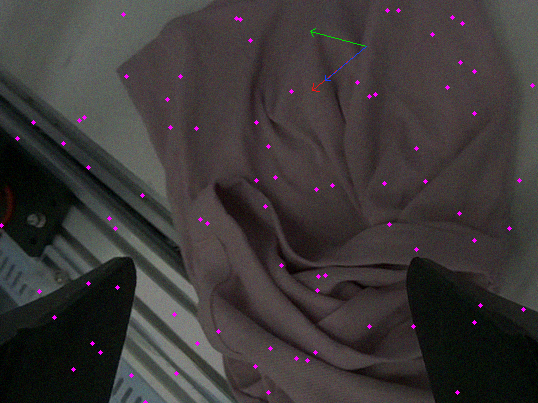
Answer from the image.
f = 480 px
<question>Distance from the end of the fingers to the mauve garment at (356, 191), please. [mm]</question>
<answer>167</answer>
